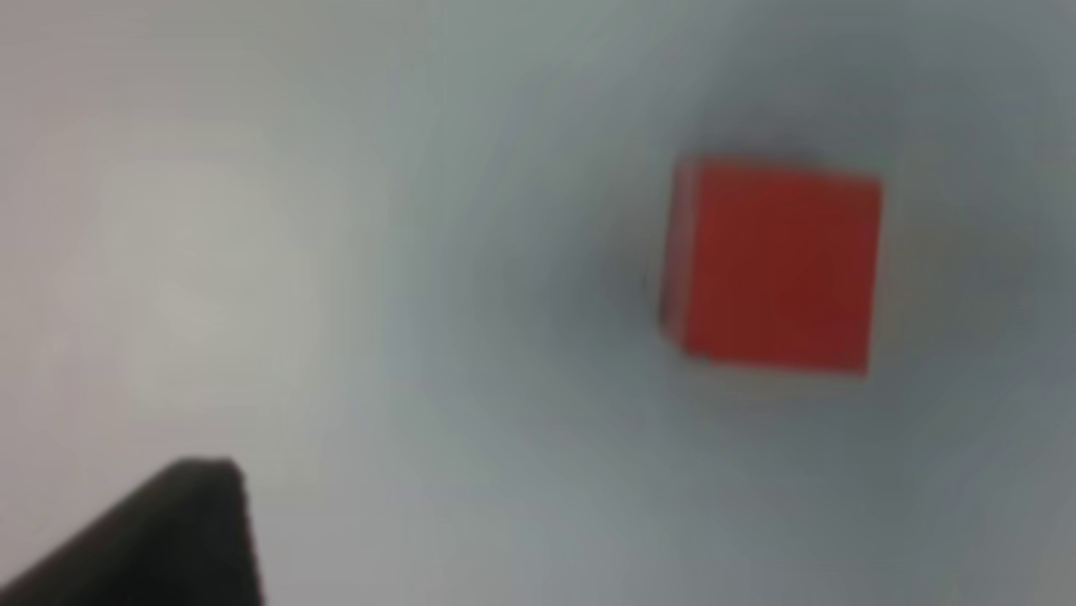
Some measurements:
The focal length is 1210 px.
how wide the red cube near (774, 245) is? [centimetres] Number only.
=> 4.4
